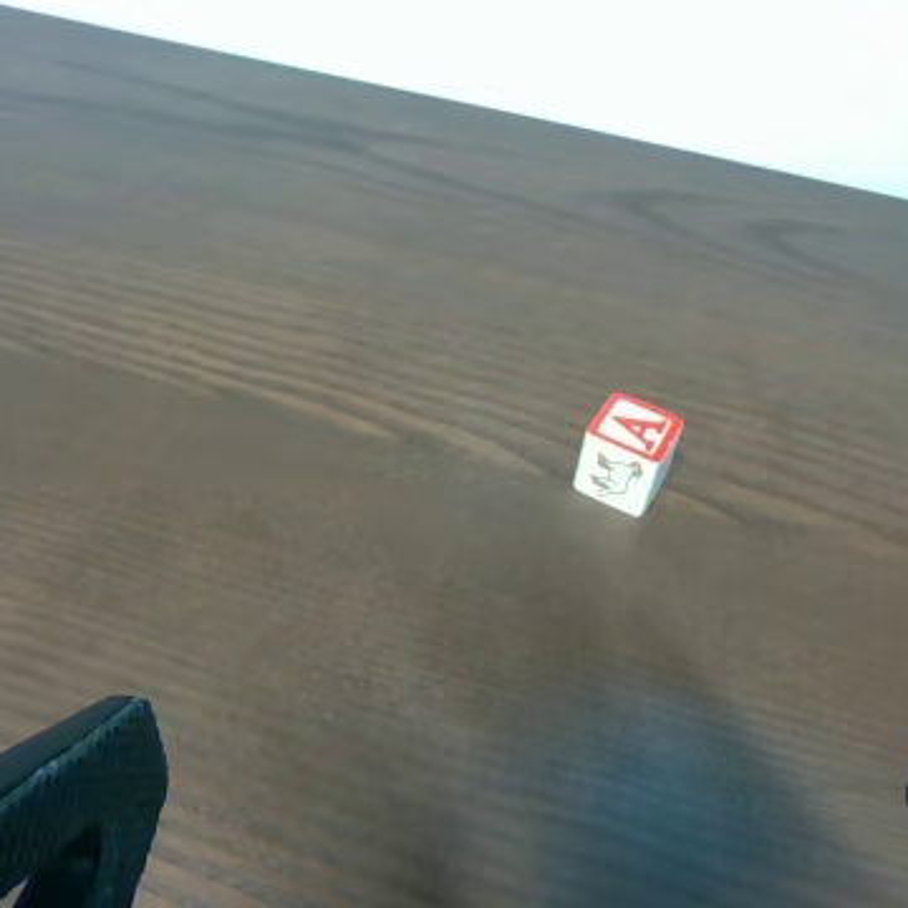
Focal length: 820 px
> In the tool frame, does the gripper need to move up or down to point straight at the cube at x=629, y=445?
down
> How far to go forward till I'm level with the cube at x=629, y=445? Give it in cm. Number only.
20.5
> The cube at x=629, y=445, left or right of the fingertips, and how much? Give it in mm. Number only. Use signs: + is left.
-37
